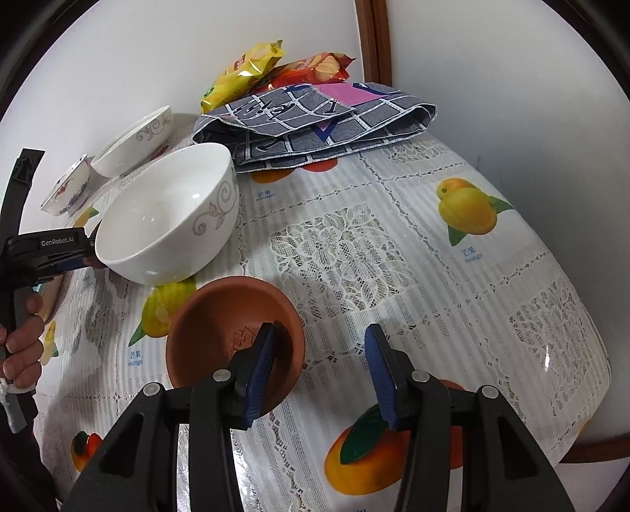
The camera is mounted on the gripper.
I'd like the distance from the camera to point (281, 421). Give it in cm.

10.4

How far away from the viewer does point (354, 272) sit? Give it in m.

0.147

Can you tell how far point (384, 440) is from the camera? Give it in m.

0.094

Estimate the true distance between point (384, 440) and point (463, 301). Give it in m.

0.090

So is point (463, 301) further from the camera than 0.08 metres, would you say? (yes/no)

Yes

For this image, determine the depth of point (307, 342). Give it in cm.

12.6

